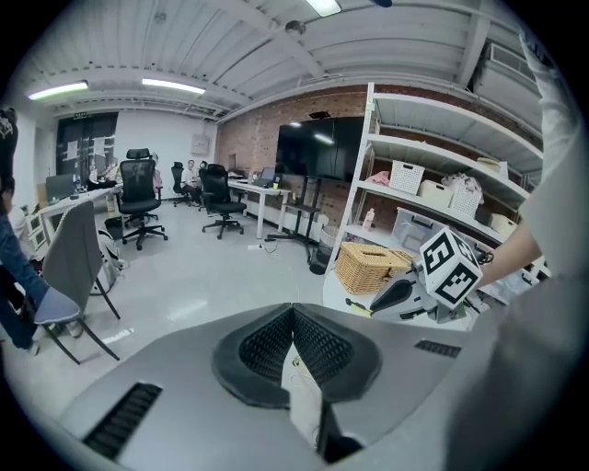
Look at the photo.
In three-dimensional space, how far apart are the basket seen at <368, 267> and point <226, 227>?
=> Roughly 2.47 metres.
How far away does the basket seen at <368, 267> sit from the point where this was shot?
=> Roughly 0.31 metres.
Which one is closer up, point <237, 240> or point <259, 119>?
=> Point <237, 240>.
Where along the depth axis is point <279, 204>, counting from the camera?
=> Roughly 2.60 metres.
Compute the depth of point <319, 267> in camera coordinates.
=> Roughly 1.67 metres.
